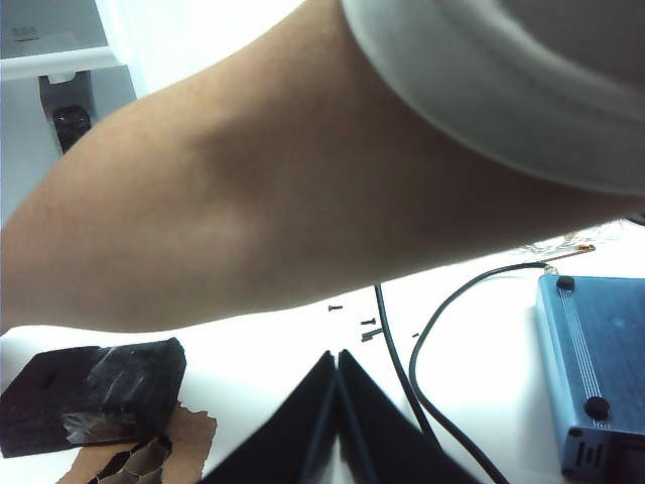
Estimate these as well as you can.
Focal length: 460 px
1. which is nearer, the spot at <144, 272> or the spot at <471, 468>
the spot at <144, 272>
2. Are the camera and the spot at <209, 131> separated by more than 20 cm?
no
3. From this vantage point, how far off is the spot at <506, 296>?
about 37 cm
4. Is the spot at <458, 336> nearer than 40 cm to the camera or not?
yes
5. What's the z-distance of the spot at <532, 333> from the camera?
about 34 cm
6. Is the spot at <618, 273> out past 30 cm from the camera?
yes
